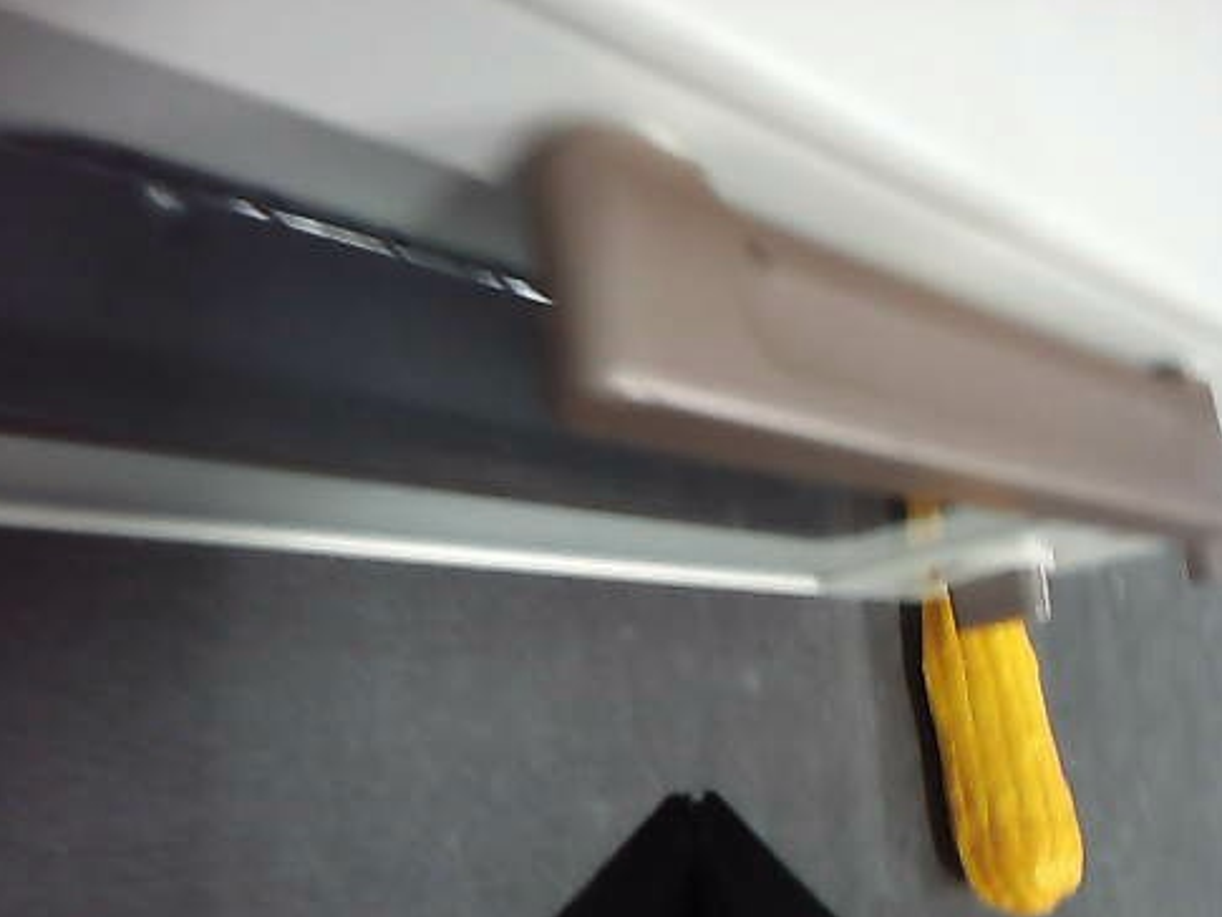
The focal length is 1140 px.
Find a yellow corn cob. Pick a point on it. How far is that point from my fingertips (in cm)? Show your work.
Where the fingertips would meet: pixel (701, 876), depth ≈ 12.3 cm
Yellow corn cob: pixel (1011, 802), depth ≈ 40.6 cm
Forward = object depth − fingertip depth = 40.6 − 12.3 = 28.3 cm
Right of the fingertips ≈ 11.2 cm
Down from the fingertips ≈ 4.2 cm
Distance = √(forward² + right² + down²) = √(28.3² + 11.2² + 4.2²) = 30.7 cm
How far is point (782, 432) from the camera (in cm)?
11.6
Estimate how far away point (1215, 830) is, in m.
0.589
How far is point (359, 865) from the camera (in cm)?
27.3
